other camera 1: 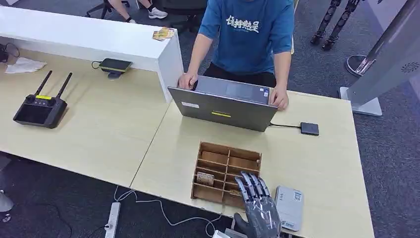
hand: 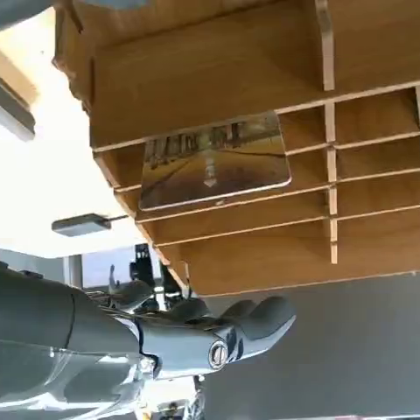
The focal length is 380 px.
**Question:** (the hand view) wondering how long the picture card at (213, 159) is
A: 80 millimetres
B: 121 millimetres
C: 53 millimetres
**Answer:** C

